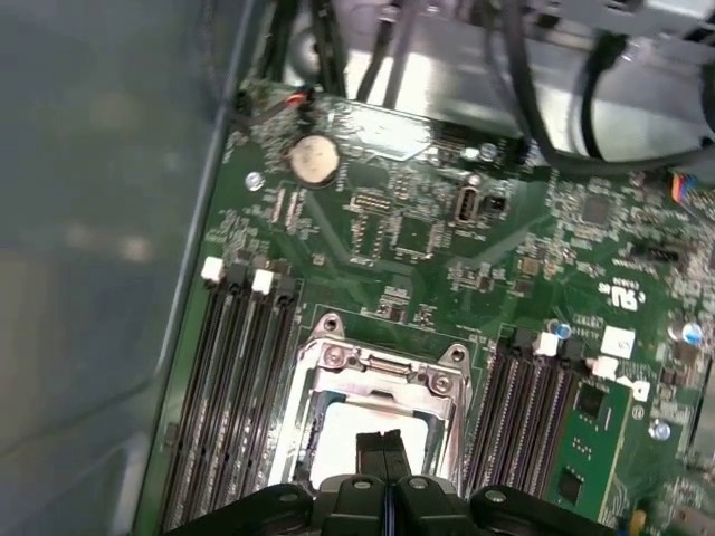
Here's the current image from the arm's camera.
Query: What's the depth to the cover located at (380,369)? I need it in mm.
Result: 185 mm
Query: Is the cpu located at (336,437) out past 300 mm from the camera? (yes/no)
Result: No
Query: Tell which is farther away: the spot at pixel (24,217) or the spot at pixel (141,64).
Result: The spot at pixel (141,64)
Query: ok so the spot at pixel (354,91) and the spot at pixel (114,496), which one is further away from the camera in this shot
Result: The spot at pixel (354,91)
